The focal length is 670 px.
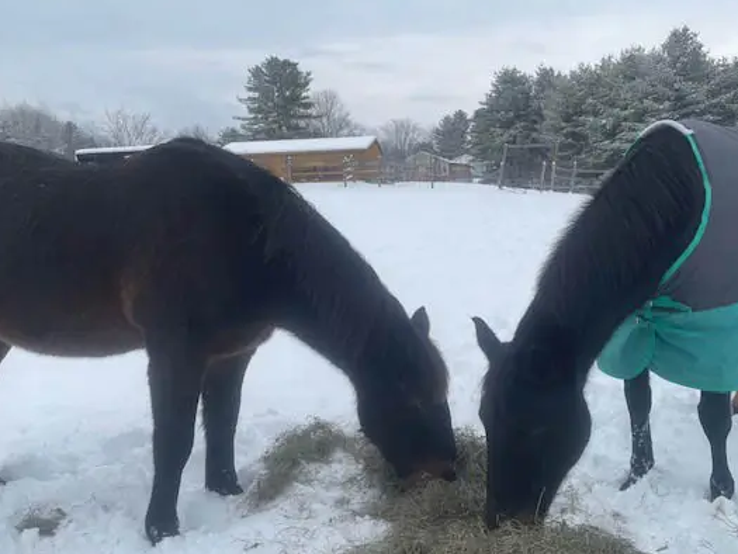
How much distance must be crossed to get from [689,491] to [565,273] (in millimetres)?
1580

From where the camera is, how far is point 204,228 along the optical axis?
11.2 feet

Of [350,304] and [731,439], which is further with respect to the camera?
[731,439]

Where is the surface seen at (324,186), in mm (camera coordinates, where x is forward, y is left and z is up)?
(27274, 1810, 3673)

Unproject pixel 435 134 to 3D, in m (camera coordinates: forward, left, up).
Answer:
(75.71, -7.50, 16.16)

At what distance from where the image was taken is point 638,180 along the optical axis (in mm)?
3287

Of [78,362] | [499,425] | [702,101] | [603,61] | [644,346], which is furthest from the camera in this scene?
[603,61]

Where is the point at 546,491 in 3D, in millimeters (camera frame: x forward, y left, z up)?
(3033, -811, -981)

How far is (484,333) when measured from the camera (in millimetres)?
3156

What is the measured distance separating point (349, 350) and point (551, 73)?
131ft

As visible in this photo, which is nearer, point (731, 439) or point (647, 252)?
point (647, 252)

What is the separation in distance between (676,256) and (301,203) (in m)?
1.96

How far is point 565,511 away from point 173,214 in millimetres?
2482

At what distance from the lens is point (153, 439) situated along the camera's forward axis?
140 inches

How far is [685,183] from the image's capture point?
128 inches

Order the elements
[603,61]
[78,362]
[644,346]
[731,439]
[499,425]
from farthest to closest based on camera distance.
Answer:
[603,61], [78,362], [731,439], [644,346], [499,425]

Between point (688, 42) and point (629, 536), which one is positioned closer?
point (629, 536)

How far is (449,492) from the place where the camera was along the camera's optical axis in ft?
11.0

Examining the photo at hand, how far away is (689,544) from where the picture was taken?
309 cm

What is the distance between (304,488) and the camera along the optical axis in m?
3.82

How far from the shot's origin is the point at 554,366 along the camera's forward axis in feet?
9.69

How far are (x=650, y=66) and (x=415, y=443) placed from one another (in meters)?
29.4

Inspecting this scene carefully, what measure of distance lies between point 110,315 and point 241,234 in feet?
2.84
